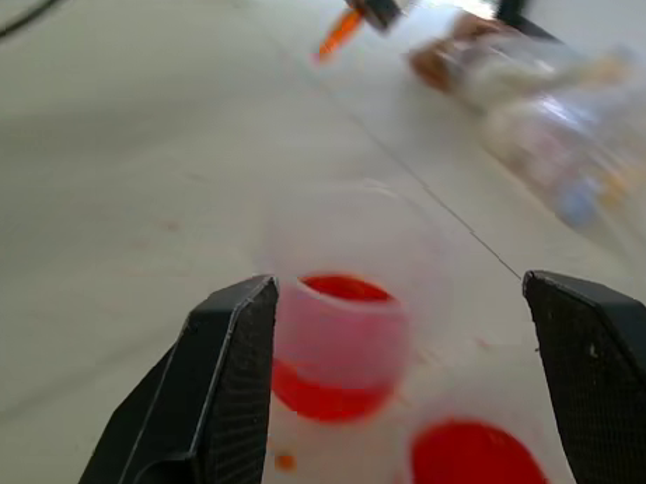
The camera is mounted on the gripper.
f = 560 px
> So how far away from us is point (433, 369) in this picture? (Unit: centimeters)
33.6 cm
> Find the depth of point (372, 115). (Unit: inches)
23.2 in
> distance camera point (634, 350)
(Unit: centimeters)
6.5 cm
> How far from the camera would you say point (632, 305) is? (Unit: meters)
0.074 m
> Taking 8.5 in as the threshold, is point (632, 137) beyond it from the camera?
yes
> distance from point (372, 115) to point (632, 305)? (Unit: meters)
0.536 m
